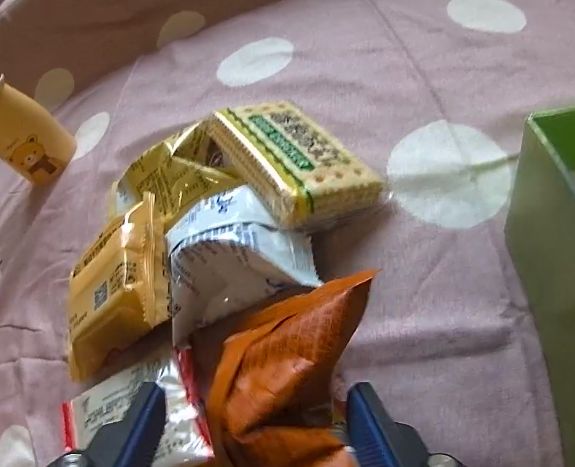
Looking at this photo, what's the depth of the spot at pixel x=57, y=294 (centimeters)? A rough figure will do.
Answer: Roughly 24 centimeters
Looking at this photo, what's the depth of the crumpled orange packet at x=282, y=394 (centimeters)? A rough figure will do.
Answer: Roughly 10 centimeters
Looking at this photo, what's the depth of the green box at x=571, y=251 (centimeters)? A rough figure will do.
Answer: Roughly 9 centimeters
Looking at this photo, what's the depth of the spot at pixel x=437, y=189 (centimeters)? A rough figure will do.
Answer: Roughly 18 centimeters
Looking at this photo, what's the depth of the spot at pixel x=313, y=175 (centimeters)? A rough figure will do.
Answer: Roughly 17 centimeters
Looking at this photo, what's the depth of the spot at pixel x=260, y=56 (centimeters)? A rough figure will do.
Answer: Roughly 30 centimeters
